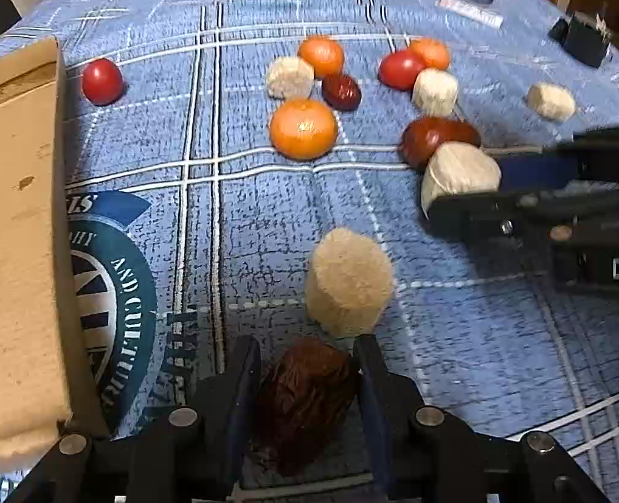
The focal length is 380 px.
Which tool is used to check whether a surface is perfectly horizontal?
A spirit level

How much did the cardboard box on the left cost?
The photo can't show what the box cost.

Which is further into the scene, the surface at 245,120 or the surface at 390,390?
the surface at 245,120

Which one is more in the foreground, the blue plaid desk at 444,367 or the dark wrinkled date at 306,404?
the dark wrinkled date

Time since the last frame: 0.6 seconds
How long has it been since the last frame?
0.6 seconds

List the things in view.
Gripper fingers, cardboard box, blue patterned cloth, small orange fruits, red round fruits, dark wrinkled items, beige chunks

Tell me the distance between the blue plaid desk at 444,367 and the surface at 390,390. Roughly is fine.
5 cm

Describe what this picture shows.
Black gripper fingers hold a dark wrinkled item above a blue patterned cloth scattered with small orange, red and beige items, beside a cardboard box.

How far is the surface at 397,14 from me, looking through this camera? Roughly is fine.
32 cm

